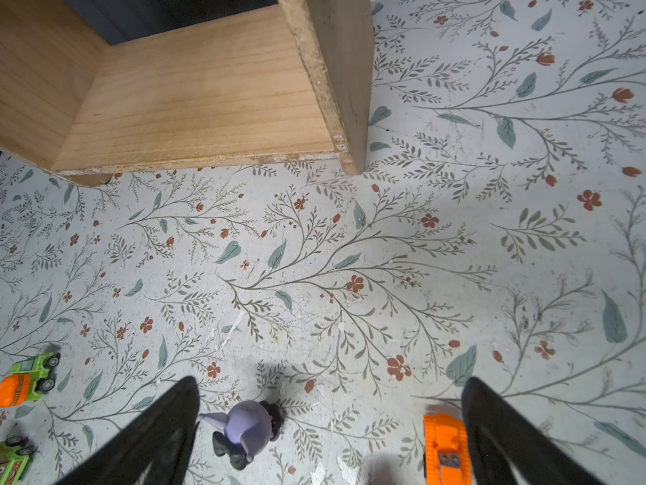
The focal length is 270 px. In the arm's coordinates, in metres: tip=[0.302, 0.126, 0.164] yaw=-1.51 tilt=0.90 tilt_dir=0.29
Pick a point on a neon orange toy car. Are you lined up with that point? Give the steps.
Neon orange toy car: at (448, 462)
Going straight down, the gripper lands at: (377, 370)
Gap right in the image ~ 0.046 m
Gap up in the image ~ -0.049 m
Image right, in the arm's axes = (cos(yaw), sin(yaw)) = (cos(-1.51), sin(-1.51)) = (0.061, -0.998)
Image up, in the arm's axes = (-sin(yaw), cos(yaw)) = (0.998, 0.061)
Move = gap right * image right + gap up * image up = 0.046 * (0.061, -0.998) + (-0.049) * (0.998, 0.061) = (-0.046, -0.049) m
Target = tip + move = (0.302, 0.126) + (-0.046, -0.049) = (0.256, 0.077) m
Distance to move = sqrt((-0.046)**2 + (-0.049)**2) = 0.067 m
Lined up (within 0.02 m)? 0.067 >= 0.02, so no
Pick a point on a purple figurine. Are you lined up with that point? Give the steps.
Purple figurine: at (252, 423)
Going straight down, the gripper lands at: (377, 370)
Gap right in the image ~ -0.089 m
Gap up in the image ~ -0.031 m
Image right, in the arm's axes = (cos(yaw), sin(yaw)) = (cos(-1.51), sin(-1.51)) = (0.061, -0.998)
Image up, in the arm's axes = (-sin(yaw), cos(yaw)) = (0.998, 0.061)
Move = gap right * image right + gap up * image up = -0.089 * (0.061, -0.998) + (-0.031) * (0.998, 0.061) = (-0.036, 0.087) m
Target = tip + move = (0.302, 0.126) + (-0.036, 0.087) = (0.266, 0.213) m
Distance to move = sqrt((-0.036)**2 + 0.087**2) = 0.094 m
Lined up (within 0.02 m)? 0.094 >= 0.02, so no
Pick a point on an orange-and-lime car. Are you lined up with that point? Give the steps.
Orange-and-lime car: at (28, 382)
Going straight down, the gripper lands at: (377, 370)
Gap right in the image ~ -0.383 m
Gap up in the image ~ -0.012 m
Image right, in the arm's axes = (cos(yaw), sin(yaw)) = (cos(-1.51), sin(-1.51)) = (0.061, -0.998)
Image up, in the arm's axes = (-sin(yaw), cos(yaw)) = (0.998, 0.061)
Move = gap right * image right + gap up * image up = -0.383 * (0.061, -0.998) + (-0.012) * (0.998, 0.061) = (-0.035, 0.382) m
Target = tip + move = (0.302, 0.126) + (-0.035, 0.382) = (0.267, 0.508) m
Distance to move = sqrt((-0.035)**2 + 0.382**2) = 0.384 m
Lined up (within 0.02 m)? 0.384 >= 0.02, so no
